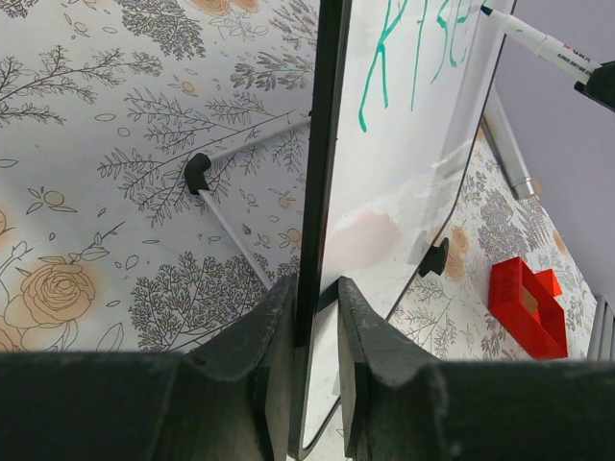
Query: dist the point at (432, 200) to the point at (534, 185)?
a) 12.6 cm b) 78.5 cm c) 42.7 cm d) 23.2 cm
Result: c) 42.7 cm
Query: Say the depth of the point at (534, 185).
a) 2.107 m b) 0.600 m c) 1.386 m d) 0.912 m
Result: b) 0.600 m
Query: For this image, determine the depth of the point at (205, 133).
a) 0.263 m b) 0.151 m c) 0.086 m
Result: a) 0.263 m
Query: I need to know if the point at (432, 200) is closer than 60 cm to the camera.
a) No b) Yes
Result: b) Yes
